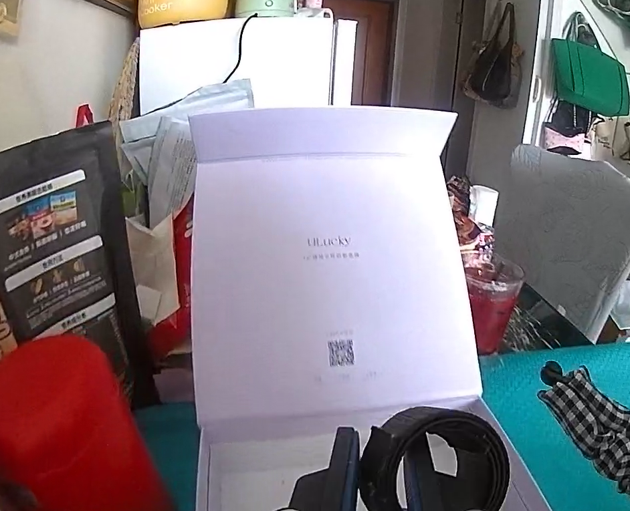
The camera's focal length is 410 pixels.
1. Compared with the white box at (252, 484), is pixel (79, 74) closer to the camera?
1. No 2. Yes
1.
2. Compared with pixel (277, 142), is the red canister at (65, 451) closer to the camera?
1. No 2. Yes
2.
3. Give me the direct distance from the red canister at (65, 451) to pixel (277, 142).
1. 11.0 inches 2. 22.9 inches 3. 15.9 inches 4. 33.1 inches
1.
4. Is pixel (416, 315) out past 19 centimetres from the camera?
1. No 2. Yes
2.
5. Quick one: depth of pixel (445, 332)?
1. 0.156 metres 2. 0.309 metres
2.
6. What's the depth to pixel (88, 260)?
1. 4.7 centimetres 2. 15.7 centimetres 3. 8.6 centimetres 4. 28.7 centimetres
4.
